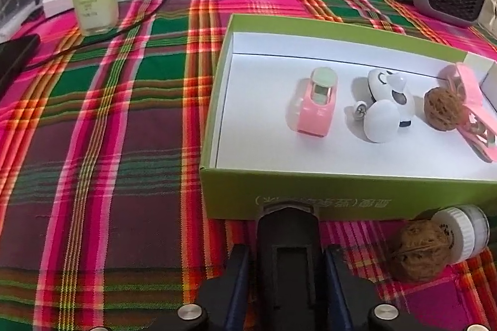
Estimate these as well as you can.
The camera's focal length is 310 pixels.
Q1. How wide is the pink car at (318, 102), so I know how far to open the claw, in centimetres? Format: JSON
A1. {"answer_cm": 1.8}

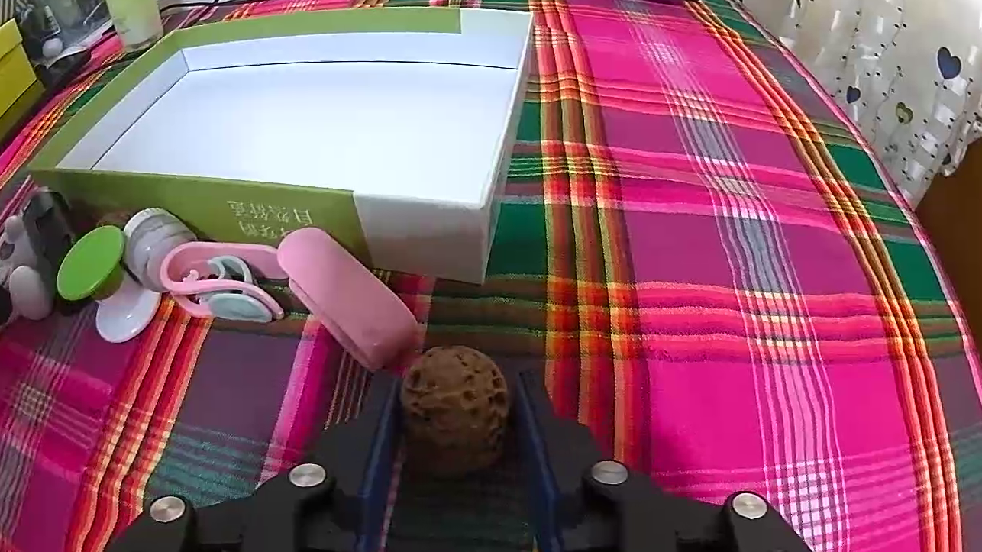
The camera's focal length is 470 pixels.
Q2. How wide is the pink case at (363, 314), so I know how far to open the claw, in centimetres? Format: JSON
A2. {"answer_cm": 1.9}

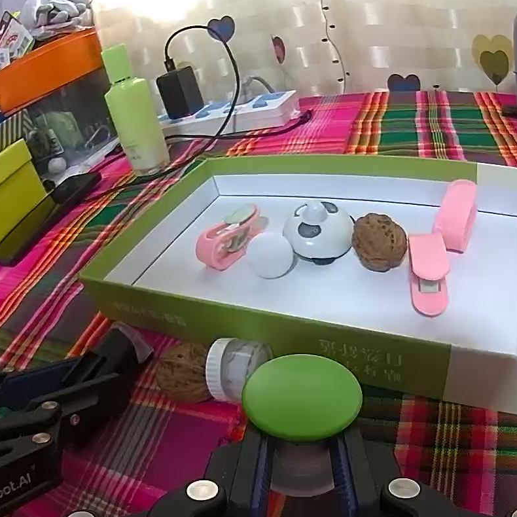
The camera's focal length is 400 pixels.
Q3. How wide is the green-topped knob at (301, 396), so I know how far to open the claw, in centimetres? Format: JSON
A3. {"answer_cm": 3.3}

